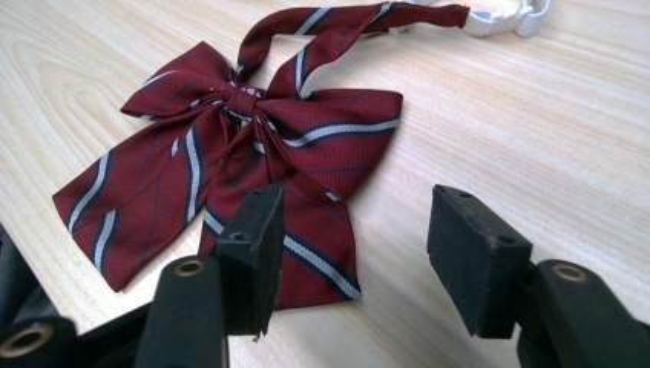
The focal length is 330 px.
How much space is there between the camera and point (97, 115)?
0.608 feet

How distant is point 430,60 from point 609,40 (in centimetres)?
7.3

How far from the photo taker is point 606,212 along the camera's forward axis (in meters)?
0.112

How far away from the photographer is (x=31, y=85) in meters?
0.211

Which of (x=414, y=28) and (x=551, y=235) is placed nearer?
(x=551, y=235)

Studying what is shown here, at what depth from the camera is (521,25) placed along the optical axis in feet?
0.473

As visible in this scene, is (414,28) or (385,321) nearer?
(385,321)

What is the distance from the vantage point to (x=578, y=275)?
0.063 m

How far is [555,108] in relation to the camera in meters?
0.132

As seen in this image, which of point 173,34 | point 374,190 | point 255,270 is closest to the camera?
point 255,270

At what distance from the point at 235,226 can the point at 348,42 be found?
0.364 ft

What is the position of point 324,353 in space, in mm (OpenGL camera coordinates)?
(0, -57, -111)

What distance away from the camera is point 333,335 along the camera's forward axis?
11.3 centimetres

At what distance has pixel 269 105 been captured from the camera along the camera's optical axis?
142 millimetres

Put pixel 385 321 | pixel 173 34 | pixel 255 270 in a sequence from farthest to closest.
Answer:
pixel 173 34, pixel 385 321, pixel 255 270

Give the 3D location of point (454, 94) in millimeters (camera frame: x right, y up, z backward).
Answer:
(56, 39, -144)

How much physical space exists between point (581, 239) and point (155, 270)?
0.520 ft

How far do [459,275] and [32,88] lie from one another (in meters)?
0.265

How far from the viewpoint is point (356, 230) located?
0.127 meters

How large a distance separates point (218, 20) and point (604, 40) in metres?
0.196

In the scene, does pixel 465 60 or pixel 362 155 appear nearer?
pixel 362 155

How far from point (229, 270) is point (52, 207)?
14.9 centimetres

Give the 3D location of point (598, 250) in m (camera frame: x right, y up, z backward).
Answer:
(0.089, -0.022, -0.108)
